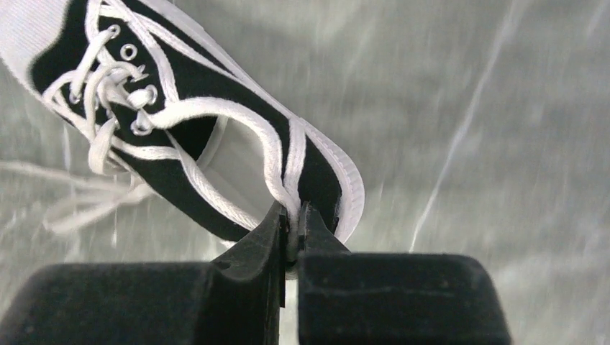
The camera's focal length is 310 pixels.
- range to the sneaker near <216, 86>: 14.5 centimetres
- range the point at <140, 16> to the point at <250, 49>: 6.9 centimetres
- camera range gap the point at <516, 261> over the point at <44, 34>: 4.3 centimetres
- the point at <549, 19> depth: 17.5 centimetres
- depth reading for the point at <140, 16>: 14.5 centimetres
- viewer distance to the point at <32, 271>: 24.4 centimetres
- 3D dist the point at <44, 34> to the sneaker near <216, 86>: 9.0 centimetres
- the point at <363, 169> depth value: 19.9 centimetres
